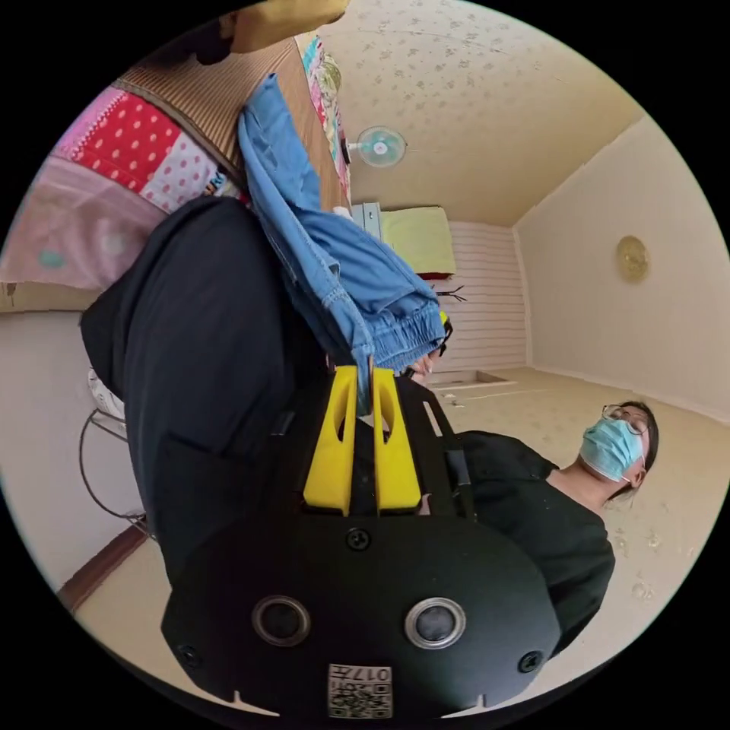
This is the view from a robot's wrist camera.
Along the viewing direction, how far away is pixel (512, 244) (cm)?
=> Approximately 235.3 centimetres
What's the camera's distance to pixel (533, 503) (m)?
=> Approximately 0.201 metres
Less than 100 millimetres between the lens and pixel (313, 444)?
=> Yes
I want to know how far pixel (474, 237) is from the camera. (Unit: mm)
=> Approximately 2376 millimetres
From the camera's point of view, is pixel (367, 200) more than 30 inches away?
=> Yes
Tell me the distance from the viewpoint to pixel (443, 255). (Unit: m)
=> Approximately 2.155 metres
